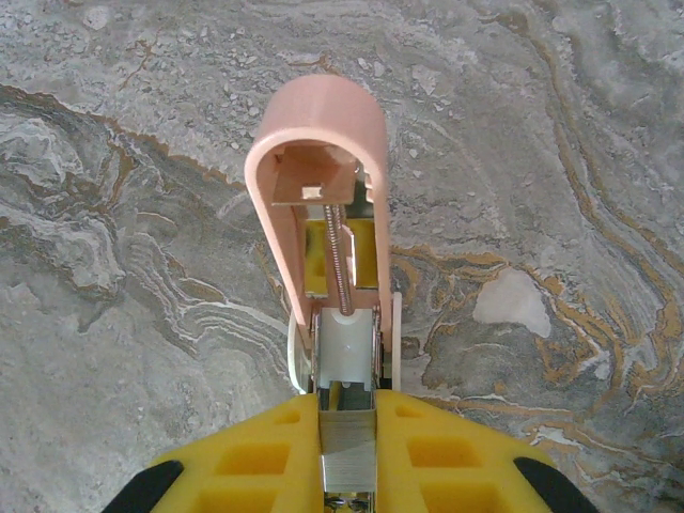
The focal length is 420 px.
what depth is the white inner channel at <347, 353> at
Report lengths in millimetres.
Around 101 mm.
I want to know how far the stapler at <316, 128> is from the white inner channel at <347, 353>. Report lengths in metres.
Looks like 0.059 m.
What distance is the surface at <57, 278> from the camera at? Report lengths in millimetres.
Estimated at 139 mm.
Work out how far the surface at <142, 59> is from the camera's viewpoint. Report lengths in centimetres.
About 15.0 cm.
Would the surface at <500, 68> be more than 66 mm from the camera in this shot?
yes
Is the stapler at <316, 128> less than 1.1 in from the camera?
no
